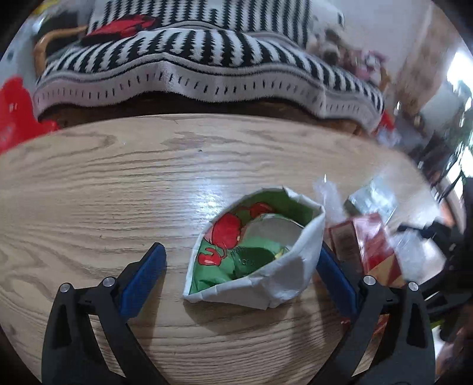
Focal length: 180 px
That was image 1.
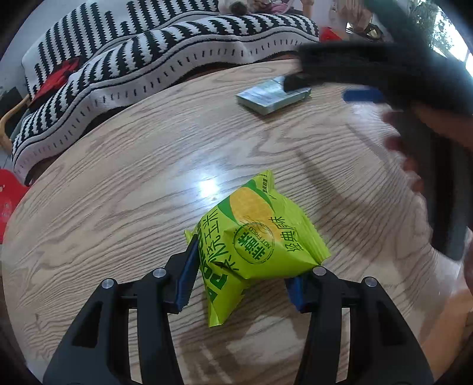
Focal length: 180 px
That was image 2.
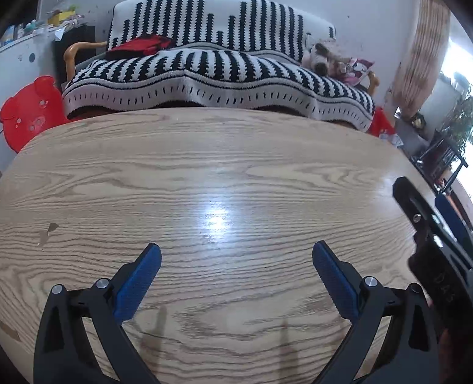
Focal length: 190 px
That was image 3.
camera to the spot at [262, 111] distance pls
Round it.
About 0.39 m

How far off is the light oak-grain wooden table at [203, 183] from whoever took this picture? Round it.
About 0.23 m

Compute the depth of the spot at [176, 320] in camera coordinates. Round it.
About 0.13 m

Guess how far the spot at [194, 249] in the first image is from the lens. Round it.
About 0.12 m

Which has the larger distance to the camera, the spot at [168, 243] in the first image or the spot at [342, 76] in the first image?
The spot at [342, 76] in the first image

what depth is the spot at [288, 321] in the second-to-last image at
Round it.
About 0.12 m

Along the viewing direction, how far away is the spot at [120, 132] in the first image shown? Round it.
About 0.18 m

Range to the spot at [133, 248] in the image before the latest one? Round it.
About 0.15 m

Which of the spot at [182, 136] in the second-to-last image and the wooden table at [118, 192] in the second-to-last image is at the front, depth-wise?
The wooden table at [118, 192] in the second-to-last image

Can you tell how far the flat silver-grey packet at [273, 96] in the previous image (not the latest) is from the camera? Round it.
About 0.22 m

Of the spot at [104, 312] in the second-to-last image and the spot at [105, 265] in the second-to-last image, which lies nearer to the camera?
The spot at [104, 312] in the second-to-last image

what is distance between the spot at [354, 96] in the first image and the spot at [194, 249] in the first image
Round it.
About 0.85 m

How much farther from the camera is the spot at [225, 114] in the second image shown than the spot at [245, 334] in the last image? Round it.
0.10 m

